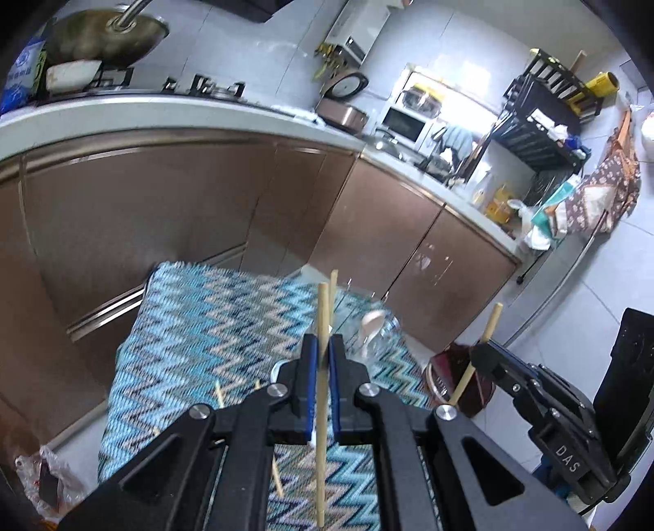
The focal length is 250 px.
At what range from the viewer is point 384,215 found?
111.7 cm

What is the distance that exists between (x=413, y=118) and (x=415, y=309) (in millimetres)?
1176

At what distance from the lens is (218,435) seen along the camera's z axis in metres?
0.062

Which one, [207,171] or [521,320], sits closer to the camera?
[207,171]

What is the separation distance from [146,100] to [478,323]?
1374 mm

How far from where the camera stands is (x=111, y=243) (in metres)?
0.320

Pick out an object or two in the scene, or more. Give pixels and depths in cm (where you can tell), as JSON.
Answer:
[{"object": "bamboo chopstick", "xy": [321, 408], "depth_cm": 11.8}, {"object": "zigzag cloth", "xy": [196, 326], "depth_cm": 40.5}, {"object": "plastic bag", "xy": [41, 478]}, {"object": "dark red container", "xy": [457, 380]}]

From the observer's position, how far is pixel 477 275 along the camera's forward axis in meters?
1.011

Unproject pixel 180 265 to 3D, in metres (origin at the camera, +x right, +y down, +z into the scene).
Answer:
(-0.317, -0.023, 0.493)

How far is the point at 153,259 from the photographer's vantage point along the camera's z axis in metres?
0.439

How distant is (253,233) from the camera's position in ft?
2.449

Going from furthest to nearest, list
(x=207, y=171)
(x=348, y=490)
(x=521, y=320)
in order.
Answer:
(x=521, y=320), (x=207, y=171), (x=348, y=490)

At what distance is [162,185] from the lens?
360 mm

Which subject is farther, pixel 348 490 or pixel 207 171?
pixel 207 171

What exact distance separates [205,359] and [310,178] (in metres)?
0.689

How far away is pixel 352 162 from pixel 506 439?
1.316 m

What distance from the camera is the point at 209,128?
0.365 meters

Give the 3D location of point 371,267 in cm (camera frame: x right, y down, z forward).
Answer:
(24.1, -4.1, 124.6)
